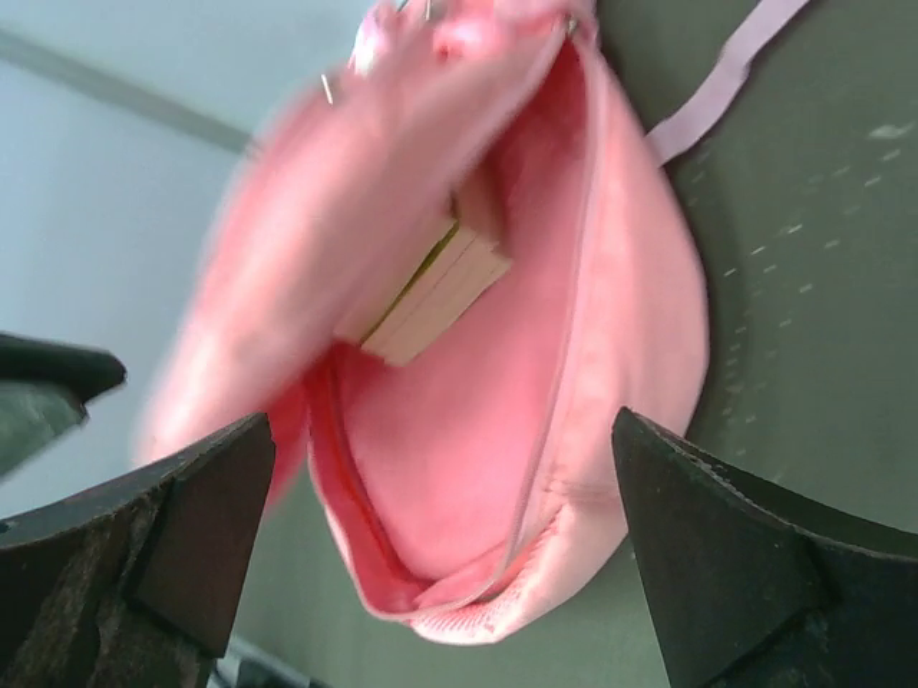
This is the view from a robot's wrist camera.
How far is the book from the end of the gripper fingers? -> I'd put it at 19.7 cm.
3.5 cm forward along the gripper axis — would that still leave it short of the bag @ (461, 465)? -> yes
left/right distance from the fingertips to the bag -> About 0.5 cm right.
